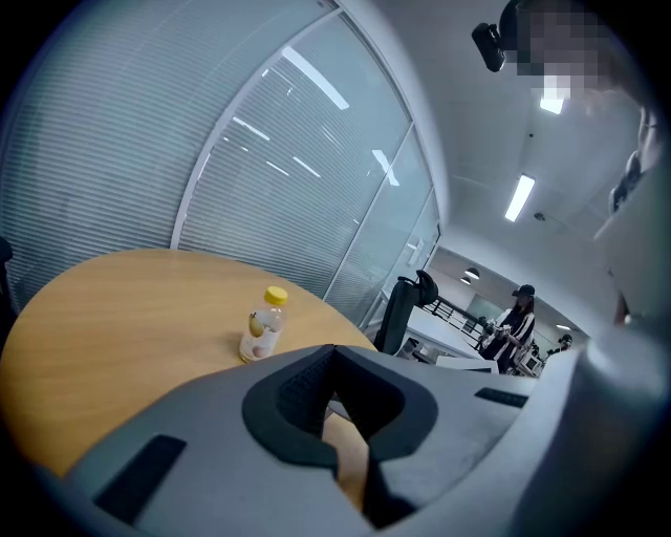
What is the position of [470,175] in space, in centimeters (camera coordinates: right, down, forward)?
(259.0, -178.9, 221.9)

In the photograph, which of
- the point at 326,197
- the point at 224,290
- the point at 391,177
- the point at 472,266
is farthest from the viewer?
the point at 472,266

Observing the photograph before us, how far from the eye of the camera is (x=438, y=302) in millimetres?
3382

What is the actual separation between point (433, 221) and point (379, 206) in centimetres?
189.6

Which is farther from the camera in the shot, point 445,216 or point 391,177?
point 445,216

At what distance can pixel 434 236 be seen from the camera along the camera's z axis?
2.99 meters

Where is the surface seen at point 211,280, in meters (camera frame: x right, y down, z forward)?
(-0.435, 0.041, 0.478)

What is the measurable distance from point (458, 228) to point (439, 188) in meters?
1.69

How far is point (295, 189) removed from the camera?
0.80 m

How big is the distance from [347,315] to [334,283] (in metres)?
0.63

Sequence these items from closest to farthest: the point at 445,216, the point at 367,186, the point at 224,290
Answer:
the point at 224,290 < the point at 367,186 < the point at 445,216

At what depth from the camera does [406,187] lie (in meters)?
1.48

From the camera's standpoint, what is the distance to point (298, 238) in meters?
0.95

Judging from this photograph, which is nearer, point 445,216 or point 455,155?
point 455,155

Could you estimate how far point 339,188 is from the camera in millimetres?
977

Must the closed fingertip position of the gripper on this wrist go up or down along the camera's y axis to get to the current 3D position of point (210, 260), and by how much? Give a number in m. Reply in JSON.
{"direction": "up", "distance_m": 0.091}

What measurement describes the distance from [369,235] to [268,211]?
941 mm

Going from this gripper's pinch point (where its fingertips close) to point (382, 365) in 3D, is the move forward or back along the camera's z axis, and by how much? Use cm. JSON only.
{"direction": "back", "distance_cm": 3.8}

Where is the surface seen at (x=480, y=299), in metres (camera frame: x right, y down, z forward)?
(4.085, 0.850, 3.476)

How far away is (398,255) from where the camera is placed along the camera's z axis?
2.08 m

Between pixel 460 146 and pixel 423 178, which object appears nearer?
pixel 423 178

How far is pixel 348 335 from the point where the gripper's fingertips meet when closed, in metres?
0.54

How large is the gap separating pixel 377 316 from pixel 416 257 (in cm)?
127.5

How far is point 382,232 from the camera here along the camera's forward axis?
5.096ft

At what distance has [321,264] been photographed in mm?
1193

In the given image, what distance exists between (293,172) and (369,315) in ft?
6.88

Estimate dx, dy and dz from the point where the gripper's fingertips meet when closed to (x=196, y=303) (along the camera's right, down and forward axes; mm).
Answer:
(-384, 41, 238)
